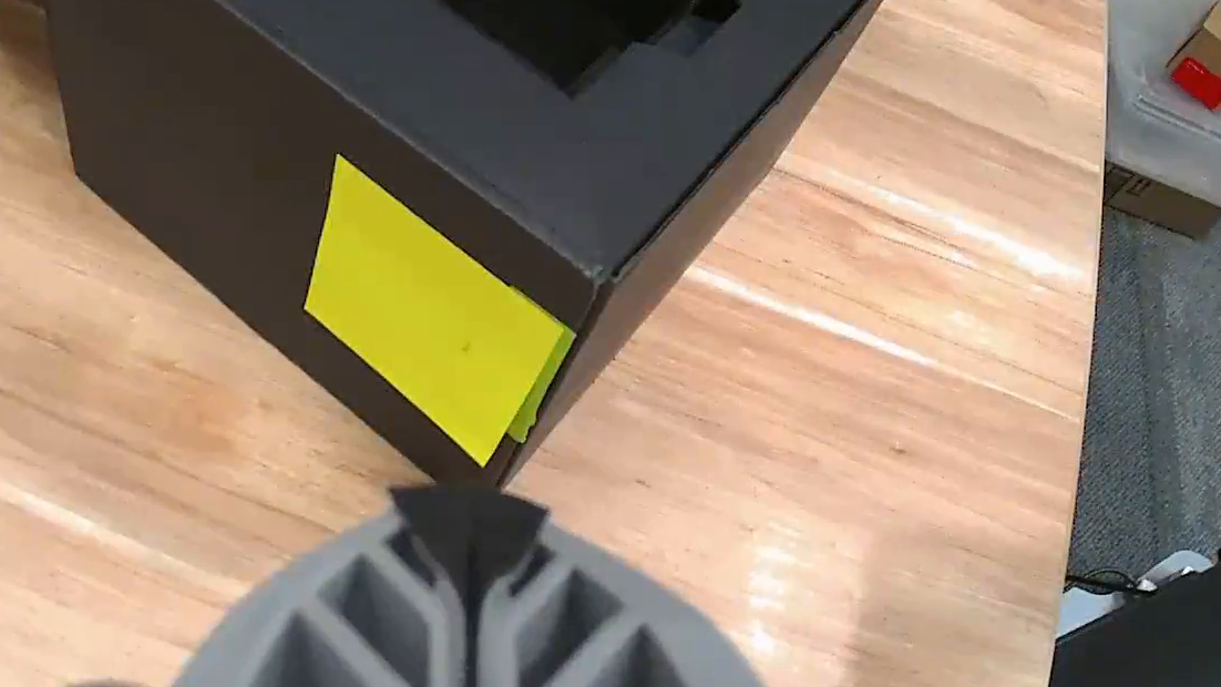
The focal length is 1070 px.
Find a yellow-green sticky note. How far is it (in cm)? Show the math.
Position in the image: (439, 328)
Opposite edges: (318, 241), (538, 407)
Apparent size = sqrt((538 - 318)^2 + (407 - 241)^2) = 276 px
Real size: about 8.4 cm
Distance = focal length * real size / apparent size = 1070 * 8.4 / 276 = 32.6 cm
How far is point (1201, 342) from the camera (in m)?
1.542
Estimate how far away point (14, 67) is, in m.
0.449
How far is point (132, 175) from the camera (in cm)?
38.6
